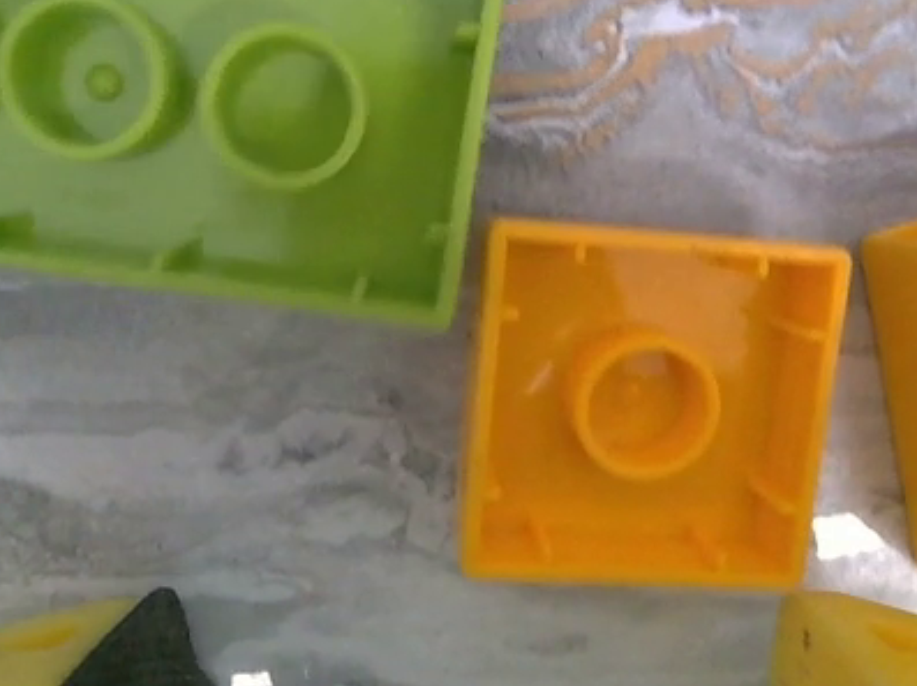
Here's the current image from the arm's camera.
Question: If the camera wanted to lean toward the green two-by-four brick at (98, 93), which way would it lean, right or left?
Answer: left

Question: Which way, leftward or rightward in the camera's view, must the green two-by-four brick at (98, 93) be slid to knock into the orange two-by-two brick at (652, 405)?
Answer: rightward

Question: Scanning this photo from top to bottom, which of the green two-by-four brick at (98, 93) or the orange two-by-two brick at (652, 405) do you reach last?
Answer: the orange two-by-two brick

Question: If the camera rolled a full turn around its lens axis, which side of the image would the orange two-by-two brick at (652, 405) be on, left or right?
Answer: right

